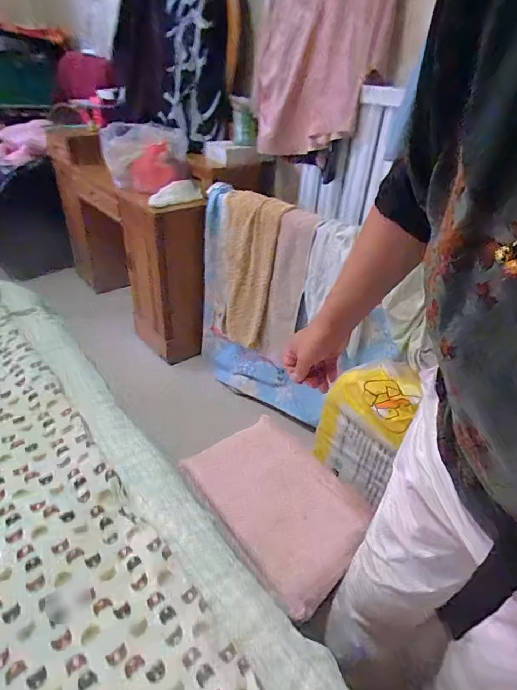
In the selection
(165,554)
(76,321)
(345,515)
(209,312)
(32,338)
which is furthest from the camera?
(76,321)

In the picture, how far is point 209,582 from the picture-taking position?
0.464m

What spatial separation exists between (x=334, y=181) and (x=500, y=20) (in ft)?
3.613

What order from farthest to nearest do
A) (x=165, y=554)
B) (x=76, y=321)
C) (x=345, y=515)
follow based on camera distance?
(x=76, y=321) → (x=345, y=515) → (x=165, y=554)

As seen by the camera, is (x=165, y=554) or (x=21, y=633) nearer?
(x=21, y=633)

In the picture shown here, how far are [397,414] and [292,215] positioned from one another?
0.647 metres

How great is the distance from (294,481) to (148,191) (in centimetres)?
107.4

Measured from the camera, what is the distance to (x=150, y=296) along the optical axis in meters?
1.506

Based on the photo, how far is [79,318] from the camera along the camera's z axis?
200.1cm

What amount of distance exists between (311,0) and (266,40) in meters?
0.154

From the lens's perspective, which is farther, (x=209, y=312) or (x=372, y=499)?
(x=209, y=312)

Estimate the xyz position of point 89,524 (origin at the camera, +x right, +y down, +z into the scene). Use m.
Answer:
(-0.214, 0.227, 0.507)

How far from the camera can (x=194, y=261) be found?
1.504m

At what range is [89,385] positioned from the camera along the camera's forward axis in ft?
2.403

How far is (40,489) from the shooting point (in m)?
0.534

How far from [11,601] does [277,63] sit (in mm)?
1387

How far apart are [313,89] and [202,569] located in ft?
3.750

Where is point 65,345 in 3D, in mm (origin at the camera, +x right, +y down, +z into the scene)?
(-404, 1, 834)

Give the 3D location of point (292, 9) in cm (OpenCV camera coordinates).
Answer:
(9.7, -96.3, 115.0)

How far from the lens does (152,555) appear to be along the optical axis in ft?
1.577

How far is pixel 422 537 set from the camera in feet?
1.561

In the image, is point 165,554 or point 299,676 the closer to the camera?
point 299,676

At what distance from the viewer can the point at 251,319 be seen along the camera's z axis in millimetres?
1386
